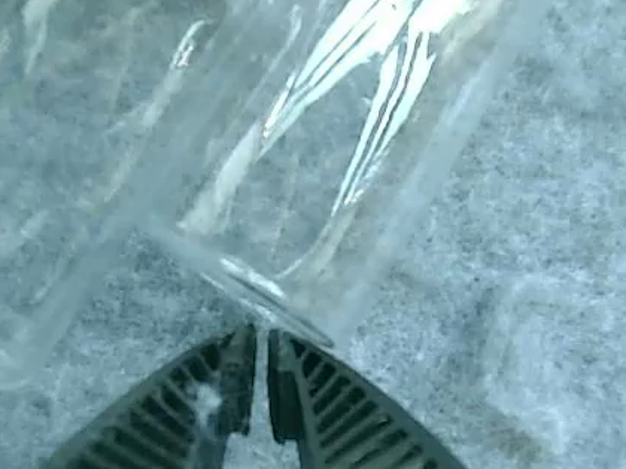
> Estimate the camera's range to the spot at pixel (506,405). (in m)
0.14 metres
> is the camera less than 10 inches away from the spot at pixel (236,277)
Yes
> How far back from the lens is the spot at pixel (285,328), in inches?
5 inches
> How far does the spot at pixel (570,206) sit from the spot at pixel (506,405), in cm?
4 centimetres
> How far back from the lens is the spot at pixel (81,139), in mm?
135 millimetres
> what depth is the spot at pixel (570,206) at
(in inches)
6 inches
